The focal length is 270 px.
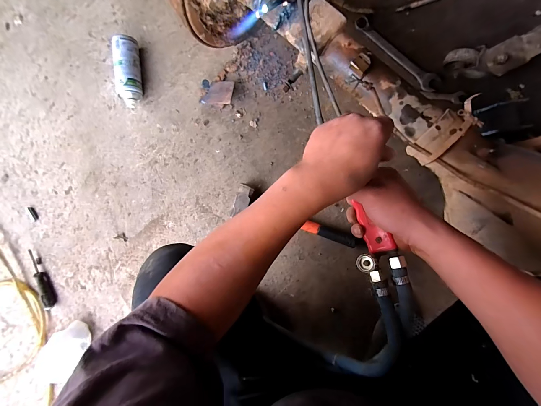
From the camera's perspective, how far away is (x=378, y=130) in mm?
281

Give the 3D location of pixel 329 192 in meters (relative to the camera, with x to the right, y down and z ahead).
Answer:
(0.062, -0.011, 0.276)

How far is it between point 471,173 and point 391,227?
0.24m

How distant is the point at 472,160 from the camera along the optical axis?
17.09 inches

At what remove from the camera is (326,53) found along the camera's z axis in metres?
0.50

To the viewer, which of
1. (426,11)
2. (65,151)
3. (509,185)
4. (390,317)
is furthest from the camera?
(65,151)

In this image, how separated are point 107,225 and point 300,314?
612 millimetres

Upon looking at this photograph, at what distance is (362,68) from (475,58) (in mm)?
289

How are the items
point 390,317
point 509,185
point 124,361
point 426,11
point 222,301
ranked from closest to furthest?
point 124,361 < point 222,301 < point 390,317 < point 509,185 < point 426,11

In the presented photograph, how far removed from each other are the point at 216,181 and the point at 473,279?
60.0 centimetres

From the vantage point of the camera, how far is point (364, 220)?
353mm

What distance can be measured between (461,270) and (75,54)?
1063 mm

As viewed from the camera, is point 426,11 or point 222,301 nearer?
point 222,301

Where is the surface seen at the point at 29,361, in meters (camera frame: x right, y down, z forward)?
(-0.747, 0.492, 0.824)

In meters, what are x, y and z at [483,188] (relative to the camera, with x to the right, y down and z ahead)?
(0.336, -0.023, 0.420)

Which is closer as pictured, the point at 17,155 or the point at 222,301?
the point at 222,301

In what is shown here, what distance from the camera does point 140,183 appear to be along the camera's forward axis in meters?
0.77

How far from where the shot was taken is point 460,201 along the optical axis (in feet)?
1.52

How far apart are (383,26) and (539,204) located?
519mm

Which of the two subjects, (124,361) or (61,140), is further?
(61,140)

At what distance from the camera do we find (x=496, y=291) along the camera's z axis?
26.9 centimetres

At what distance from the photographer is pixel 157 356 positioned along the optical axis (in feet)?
0.75

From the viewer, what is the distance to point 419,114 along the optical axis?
46.4 centimetres
